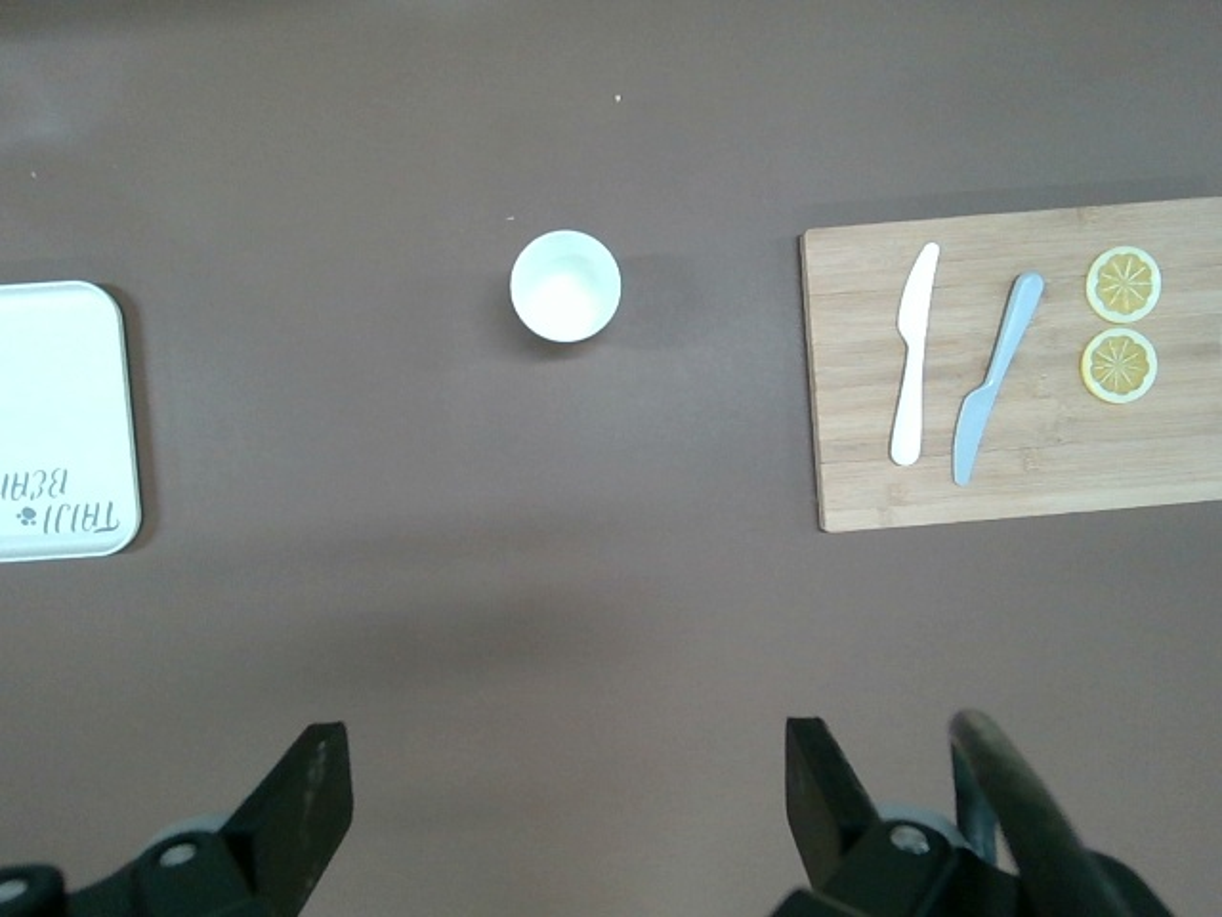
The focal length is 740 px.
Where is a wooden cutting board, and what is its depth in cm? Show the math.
Position in the image: (1062, 449)
Edges: (1009, 215), (1032, 514)
Apparent span = √((1032 - 1009)² + (514 - 215)²) = 300 px
Physical span ≈ 23.7 cm
Depth = focal length · physical span / apparent span = 740 · 23.7 / 300 = 58.5 cm
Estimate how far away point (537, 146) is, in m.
0.587
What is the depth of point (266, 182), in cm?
58.8
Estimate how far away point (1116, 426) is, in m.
0.581
